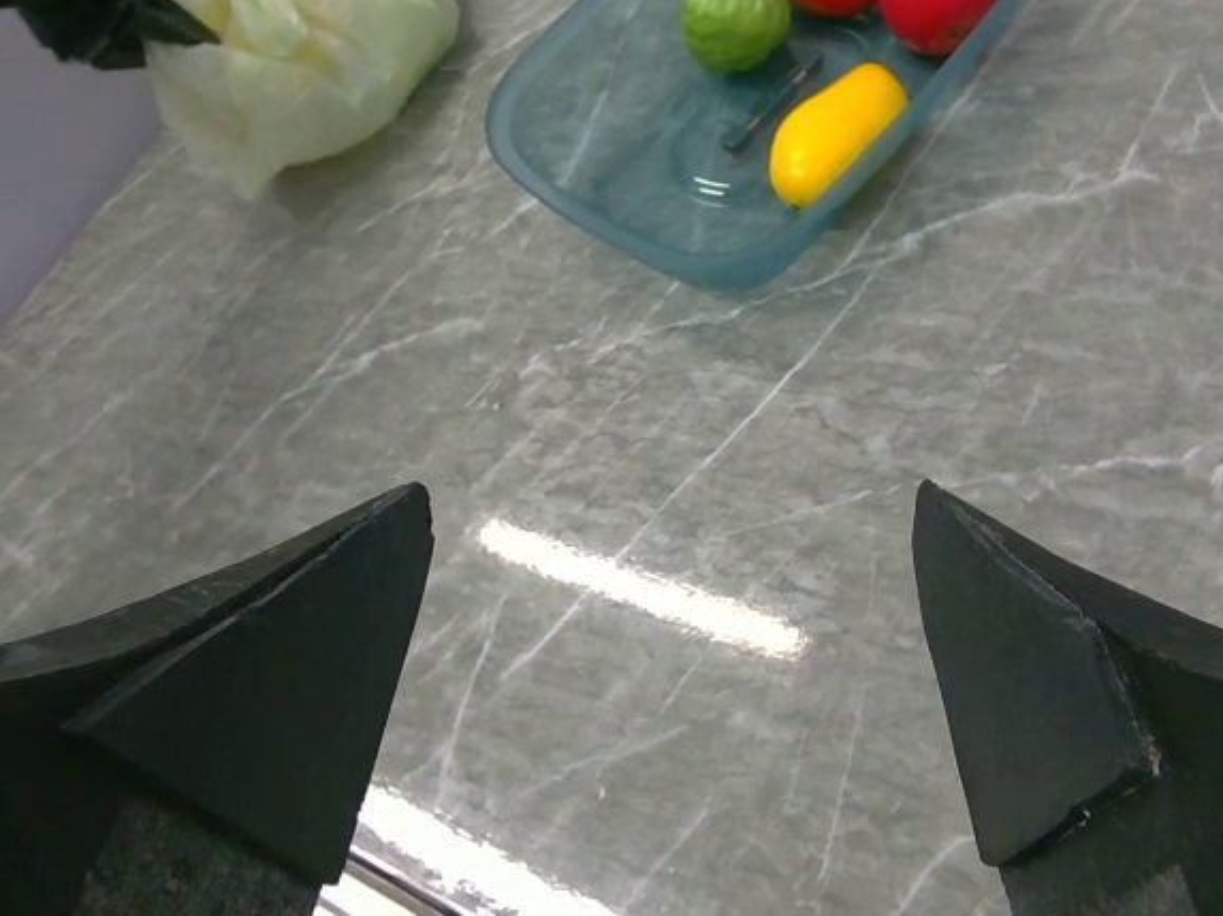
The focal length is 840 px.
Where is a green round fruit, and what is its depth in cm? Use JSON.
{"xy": [735, 20], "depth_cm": 56.3}
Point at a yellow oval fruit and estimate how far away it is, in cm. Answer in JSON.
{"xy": [831, 131], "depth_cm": 51.0}
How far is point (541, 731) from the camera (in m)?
0.439
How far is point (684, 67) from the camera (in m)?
0.632
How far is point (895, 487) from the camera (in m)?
0.453
